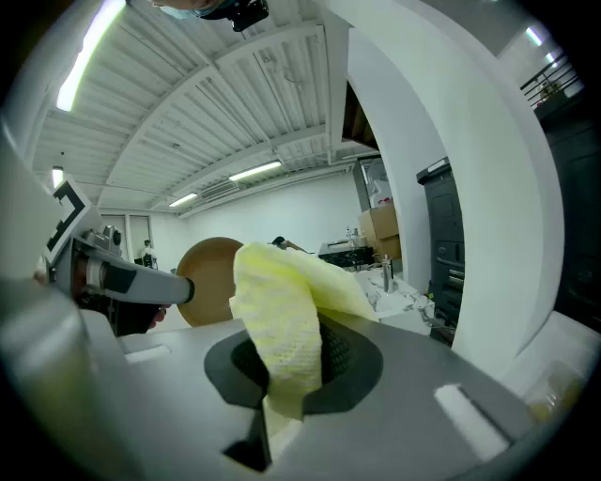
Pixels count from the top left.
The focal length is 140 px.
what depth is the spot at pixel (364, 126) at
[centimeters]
198.1
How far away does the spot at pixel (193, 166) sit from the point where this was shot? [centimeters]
248.6
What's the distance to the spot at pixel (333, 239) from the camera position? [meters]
3.852
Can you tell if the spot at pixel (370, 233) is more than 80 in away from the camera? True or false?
false
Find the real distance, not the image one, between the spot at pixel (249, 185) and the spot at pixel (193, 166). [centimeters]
172.8
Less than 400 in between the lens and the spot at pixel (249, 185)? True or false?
true
